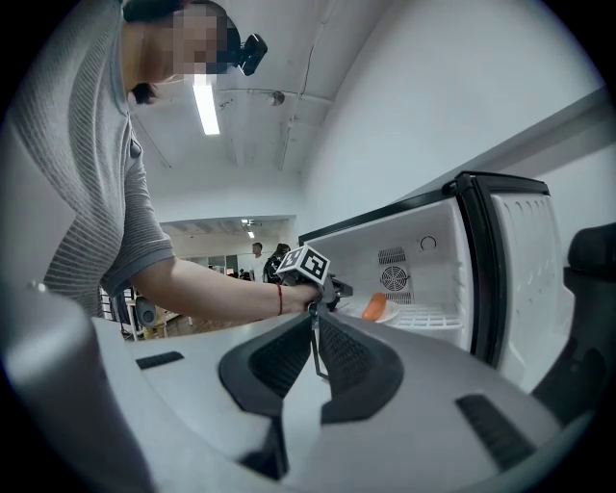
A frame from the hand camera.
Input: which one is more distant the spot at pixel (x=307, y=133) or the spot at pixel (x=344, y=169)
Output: the spot at pixel (x=307, y=133)
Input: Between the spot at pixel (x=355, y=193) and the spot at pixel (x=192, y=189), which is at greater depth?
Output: the spot at pixel (x=192, y=189)
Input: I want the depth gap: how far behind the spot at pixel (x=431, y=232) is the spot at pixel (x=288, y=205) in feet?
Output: 8.1 ft
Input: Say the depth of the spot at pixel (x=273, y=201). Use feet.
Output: 9.0 ft
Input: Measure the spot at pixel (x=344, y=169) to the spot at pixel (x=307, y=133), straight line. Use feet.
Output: 3.7 ft
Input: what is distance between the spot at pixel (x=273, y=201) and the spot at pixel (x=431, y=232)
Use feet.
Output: 8.9 ft
